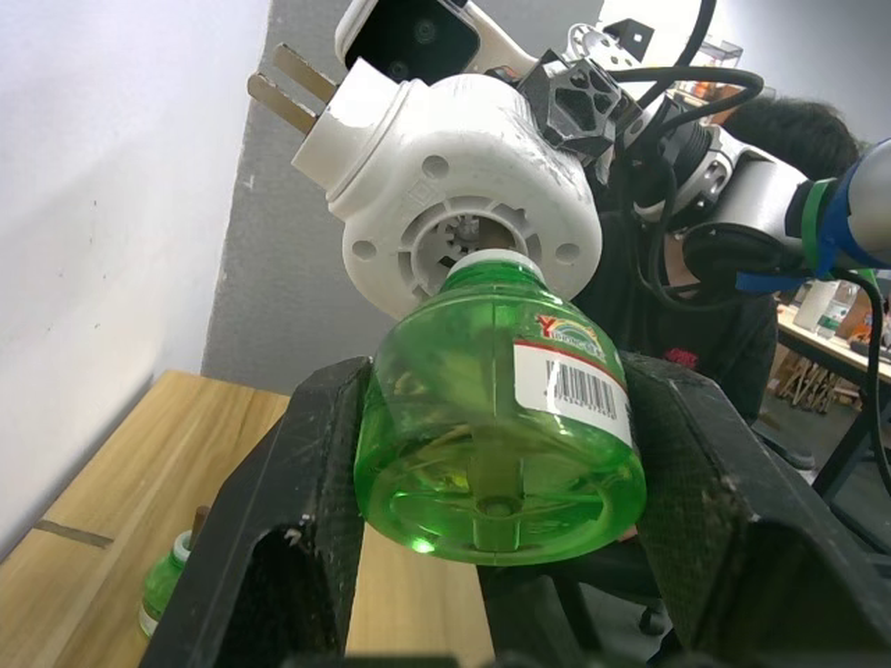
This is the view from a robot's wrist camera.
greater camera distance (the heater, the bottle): The heater.
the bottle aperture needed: 3.7 centimetres.
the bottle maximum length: 5.3 centimetres.
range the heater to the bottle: 6.9 centimetres.
